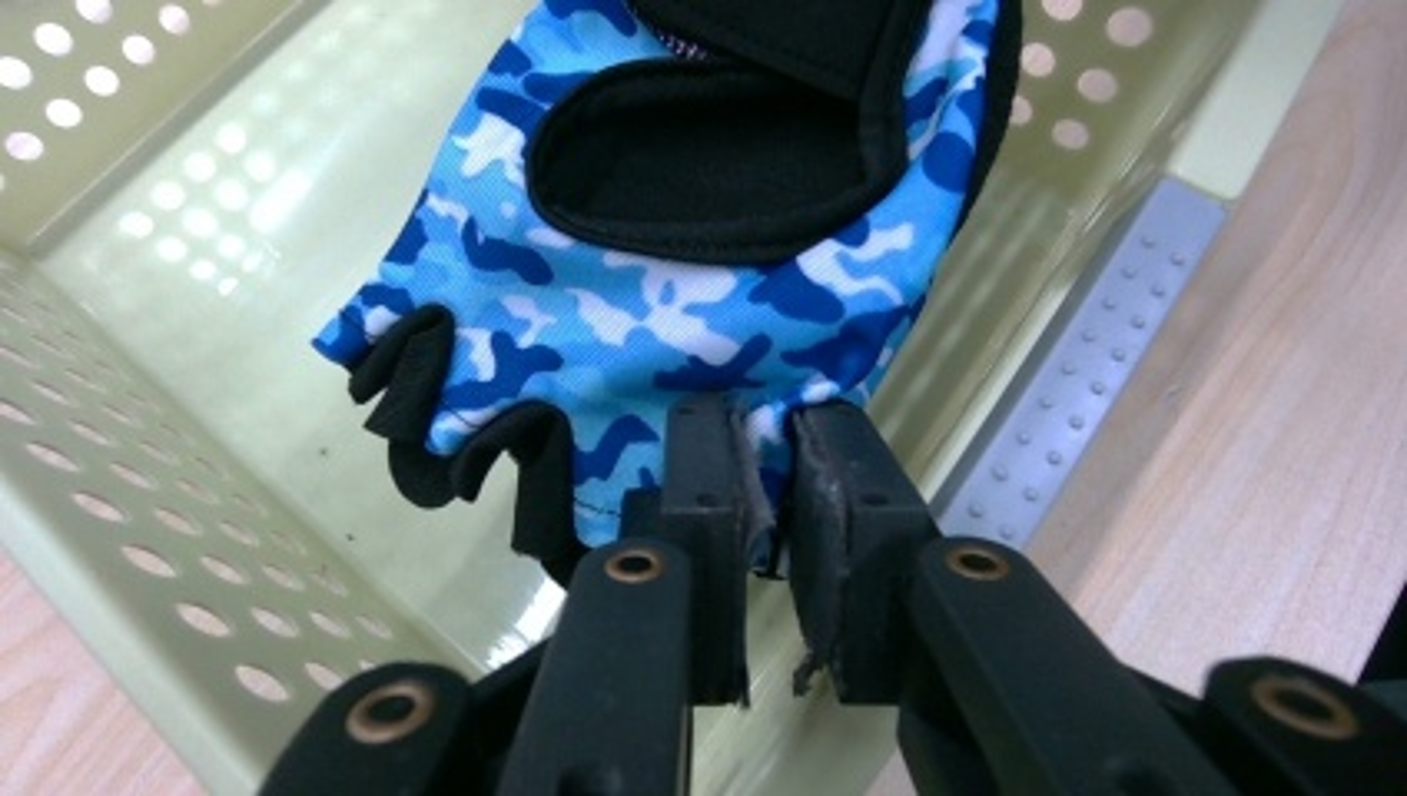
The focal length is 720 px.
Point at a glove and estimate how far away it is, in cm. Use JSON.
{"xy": [698, 250], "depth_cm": 8.8}
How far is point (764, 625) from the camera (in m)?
0.163
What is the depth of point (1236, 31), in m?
0.116
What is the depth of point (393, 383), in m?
0.097
